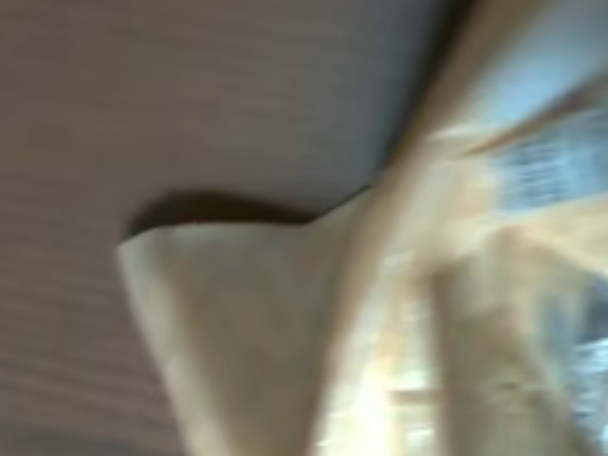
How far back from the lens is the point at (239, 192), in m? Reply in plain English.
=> The point at (239, 192) appears at a camera distance of 0.191 m.
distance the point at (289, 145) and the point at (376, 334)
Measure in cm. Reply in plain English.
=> In the real scene, the point at (289, 145) and the point at (376, 334) are separated by 6.8 cm, point to point.
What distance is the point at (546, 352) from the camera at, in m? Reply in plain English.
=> In this image, the depth of the point at (546, 352) is roughly 0.156 m.
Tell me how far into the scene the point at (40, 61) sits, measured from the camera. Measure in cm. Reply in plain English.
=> The point at (40, 61) has a depth from the camera of 19.1 cm.
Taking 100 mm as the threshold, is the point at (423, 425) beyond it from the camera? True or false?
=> true
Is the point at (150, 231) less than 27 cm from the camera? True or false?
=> true
